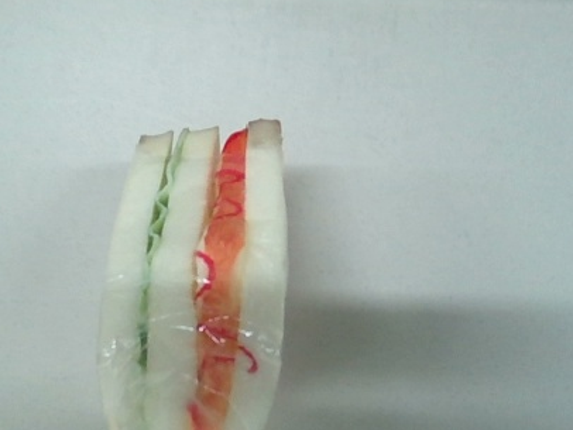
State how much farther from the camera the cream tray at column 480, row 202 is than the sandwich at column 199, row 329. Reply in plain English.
The gap is 11.9 cm.

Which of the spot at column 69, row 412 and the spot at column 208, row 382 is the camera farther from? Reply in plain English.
The spot at column 69, row 412 is the farther one.

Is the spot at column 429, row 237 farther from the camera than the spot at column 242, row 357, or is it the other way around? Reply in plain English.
The spot at column 429, row 237 is the more distant one.

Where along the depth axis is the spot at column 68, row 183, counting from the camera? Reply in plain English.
23.3 cm, roughly.

